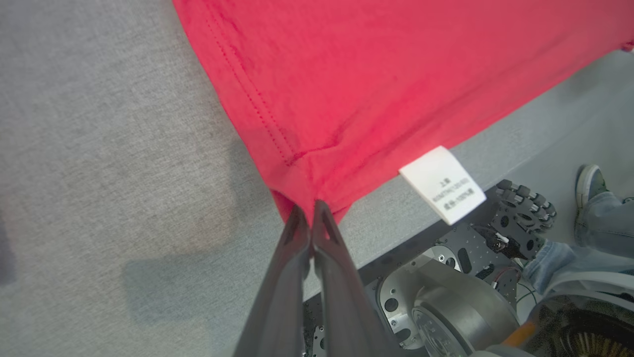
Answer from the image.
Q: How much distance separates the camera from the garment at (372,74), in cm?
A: about 15.3cm
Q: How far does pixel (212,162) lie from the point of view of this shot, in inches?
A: about 5.5in
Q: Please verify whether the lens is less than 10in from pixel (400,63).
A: yes
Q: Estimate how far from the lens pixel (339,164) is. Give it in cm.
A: about 14.4cm
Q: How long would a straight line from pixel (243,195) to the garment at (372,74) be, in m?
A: about 0.108m
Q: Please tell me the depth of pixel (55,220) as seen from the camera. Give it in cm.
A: about 12.2cm
